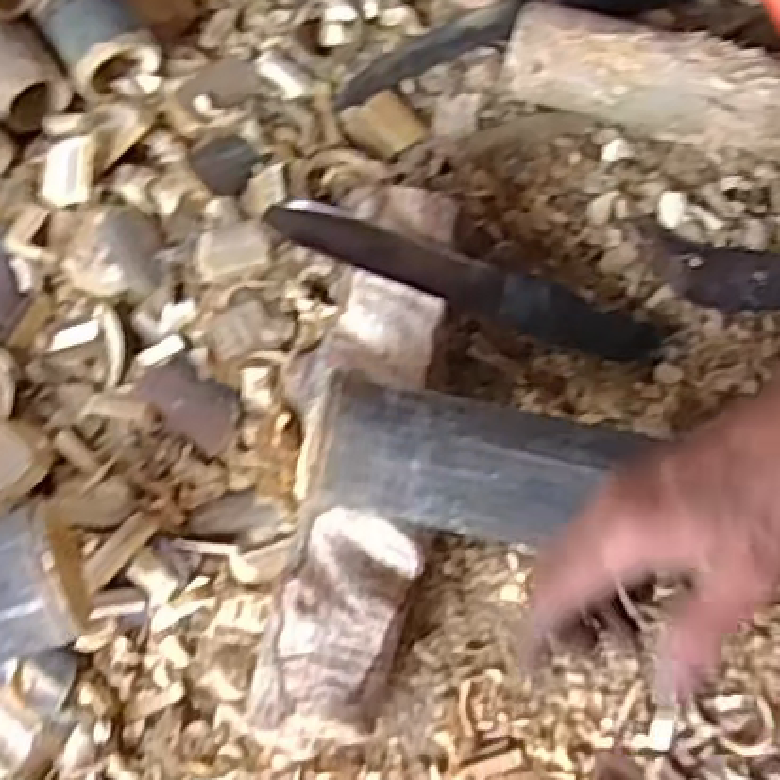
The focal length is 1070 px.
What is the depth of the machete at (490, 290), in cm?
65.6
